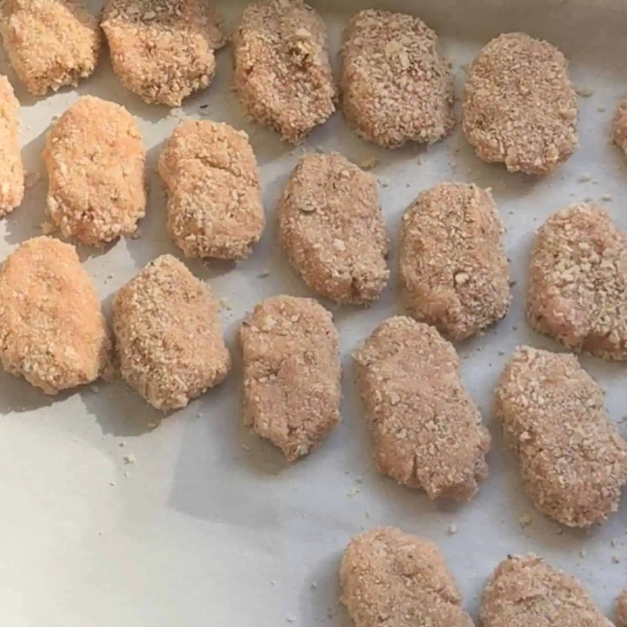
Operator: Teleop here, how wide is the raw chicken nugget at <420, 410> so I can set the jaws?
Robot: 3.0 cm
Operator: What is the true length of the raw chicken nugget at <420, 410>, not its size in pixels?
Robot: 5.8 cm
